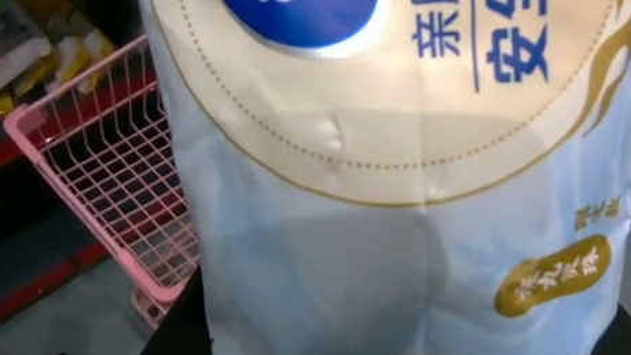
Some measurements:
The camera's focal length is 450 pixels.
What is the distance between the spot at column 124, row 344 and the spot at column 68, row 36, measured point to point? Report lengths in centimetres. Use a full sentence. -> In the real scene, the spot at column 124, row 344 and the spot at column 68, row 36 are separated by 70.7 cm, point to point.
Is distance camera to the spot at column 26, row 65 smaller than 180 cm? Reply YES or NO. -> YES
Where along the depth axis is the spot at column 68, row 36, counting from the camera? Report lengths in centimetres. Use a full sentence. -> The scene depth at the spot at column 68, row 36 is 82.7 cm.
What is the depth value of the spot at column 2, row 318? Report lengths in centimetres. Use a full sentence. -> The distance from the camera to the spot at column 2, row 318 is 107.0 cm.
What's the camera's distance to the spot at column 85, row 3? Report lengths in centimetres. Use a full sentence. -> From the viewpoint of this photo, the spot at column 85, row 3 is 88.9 cm away.
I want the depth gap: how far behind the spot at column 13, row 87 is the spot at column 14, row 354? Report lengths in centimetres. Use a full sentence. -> How much farther the spot at column 14, row 354 is than the spot at column 13, row 87 from the camera: 25.6 cm.
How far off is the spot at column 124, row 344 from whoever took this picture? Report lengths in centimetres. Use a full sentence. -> The distance from the camera to the spot at column 124, row 344 is 109.4 cm.
